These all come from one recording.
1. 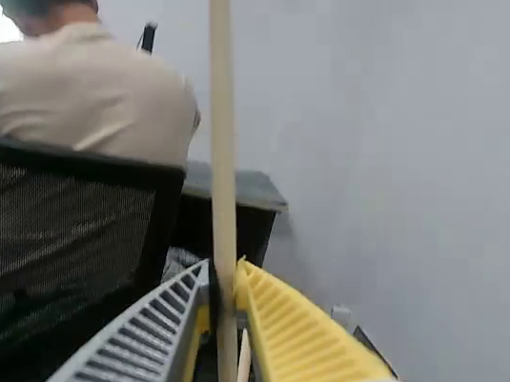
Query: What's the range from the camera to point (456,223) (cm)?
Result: 103.5
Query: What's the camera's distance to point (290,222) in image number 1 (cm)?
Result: 167.7
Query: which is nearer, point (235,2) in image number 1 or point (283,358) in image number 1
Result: point (283,358) in image number 1
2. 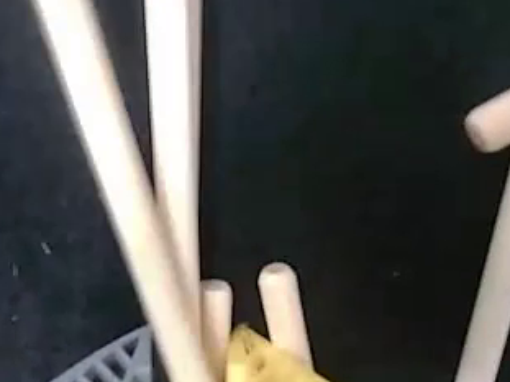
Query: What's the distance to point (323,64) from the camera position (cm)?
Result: 12.4
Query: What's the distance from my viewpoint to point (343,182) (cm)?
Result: 13.2
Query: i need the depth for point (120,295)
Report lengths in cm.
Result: 14.0
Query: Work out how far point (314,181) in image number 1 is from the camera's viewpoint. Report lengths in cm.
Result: 166.0
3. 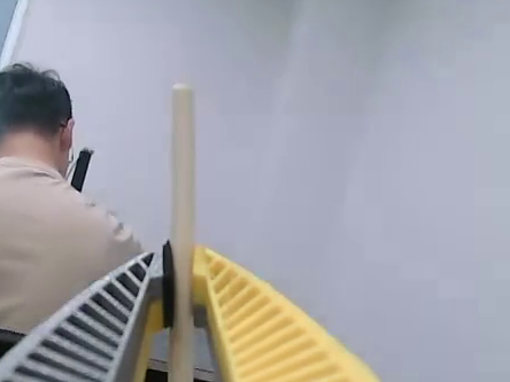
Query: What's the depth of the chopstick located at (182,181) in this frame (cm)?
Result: 12.4
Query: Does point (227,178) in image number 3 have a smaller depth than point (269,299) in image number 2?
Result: No
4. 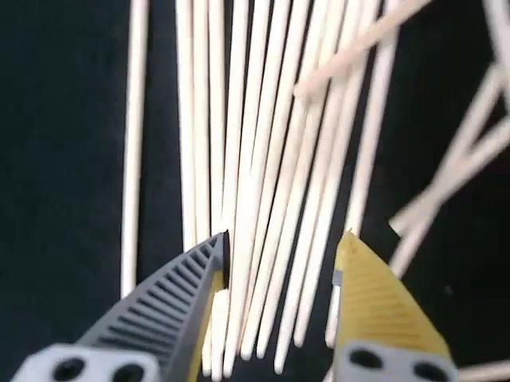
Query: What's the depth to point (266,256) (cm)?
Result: 15.9
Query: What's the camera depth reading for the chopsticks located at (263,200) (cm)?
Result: 15.1
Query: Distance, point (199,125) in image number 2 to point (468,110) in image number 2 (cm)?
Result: 4.5
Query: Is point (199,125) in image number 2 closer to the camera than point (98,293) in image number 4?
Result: Yes
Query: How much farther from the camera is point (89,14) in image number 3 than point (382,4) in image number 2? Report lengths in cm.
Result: 196.6
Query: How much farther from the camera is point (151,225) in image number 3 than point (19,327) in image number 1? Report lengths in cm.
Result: 147.9
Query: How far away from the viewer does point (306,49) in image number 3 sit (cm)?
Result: 203.0
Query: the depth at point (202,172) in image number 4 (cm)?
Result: 15.2
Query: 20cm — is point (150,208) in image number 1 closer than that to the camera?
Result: No
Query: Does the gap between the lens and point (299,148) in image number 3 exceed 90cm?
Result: Yes
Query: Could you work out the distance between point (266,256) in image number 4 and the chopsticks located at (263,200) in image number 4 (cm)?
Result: 2.6
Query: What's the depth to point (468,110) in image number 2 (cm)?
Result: 12.8
